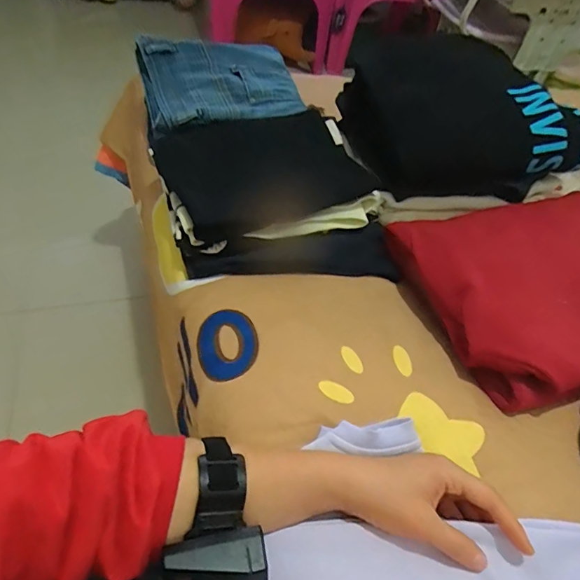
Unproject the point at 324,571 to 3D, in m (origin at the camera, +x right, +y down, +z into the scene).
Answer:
(0.027, 0.218, 0.345)

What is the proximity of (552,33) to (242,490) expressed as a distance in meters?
1.717

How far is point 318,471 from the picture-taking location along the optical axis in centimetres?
35.4

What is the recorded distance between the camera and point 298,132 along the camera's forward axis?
2.078ft

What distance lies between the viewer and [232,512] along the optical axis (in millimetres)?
329

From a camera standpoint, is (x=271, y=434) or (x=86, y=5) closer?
(x=271, y=434)

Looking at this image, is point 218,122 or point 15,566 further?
point 218,122

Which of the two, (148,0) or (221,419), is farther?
(148,0)

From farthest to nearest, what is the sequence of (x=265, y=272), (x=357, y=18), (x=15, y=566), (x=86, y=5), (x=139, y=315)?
(x=86, y=5)
(x=357, y=18)
(x=139, y=315)
(x=265, y=272)
(x=15, y=566)

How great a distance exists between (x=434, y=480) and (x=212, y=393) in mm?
224

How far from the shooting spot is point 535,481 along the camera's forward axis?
1.354ft

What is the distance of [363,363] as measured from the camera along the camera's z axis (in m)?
0.475

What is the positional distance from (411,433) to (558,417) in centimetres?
17.8

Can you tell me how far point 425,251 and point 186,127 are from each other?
1.268ft

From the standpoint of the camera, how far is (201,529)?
0.319 meters

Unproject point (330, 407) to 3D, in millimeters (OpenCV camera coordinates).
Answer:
(40, 117, 442)

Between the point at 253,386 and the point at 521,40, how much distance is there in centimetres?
157.9

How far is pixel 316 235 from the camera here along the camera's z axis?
1.824ft

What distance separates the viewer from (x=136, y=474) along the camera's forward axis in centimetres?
29.5

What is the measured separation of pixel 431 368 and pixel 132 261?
818 mm

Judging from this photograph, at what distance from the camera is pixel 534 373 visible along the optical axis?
43.8 centimetres

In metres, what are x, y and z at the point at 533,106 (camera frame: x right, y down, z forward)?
(0.322, -0.243, 0.582)

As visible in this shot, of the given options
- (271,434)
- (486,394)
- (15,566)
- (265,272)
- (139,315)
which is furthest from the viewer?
(139,315)
